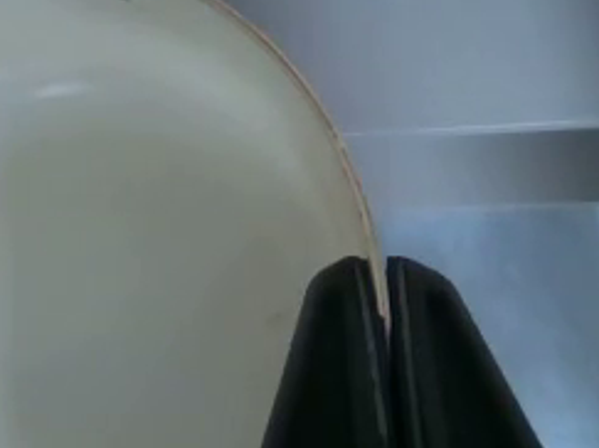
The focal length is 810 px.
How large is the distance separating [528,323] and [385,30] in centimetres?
43.6

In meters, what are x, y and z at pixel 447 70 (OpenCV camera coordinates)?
(0.098, -0.100, 0.539)

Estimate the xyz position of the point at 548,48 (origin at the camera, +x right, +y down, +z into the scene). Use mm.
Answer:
(160, -112, 526)

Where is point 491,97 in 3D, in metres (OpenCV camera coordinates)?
(0.125, -0.081, 0.531)

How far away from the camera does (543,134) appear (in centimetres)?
78.3

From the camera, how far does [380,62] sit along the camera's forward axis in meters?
0.548

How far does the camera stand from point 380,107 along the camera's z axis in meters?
0.545

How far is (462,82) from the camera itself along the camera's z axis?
0.536 m

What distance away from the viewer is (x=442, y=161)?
0.807m

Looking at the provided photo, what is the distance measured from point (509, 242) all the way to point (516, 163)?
0.374 feet

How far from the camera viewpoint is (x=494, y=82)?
0.531 m

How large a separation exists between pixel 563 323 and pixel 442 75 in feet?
1.381

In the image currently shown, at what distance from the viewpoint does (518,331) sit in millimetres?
864

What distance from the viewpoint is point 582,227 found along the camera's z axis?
85.5 centimetres

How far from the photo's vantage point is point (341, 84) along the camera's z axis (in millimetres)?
551

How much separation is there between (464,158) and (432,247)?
0.123 m
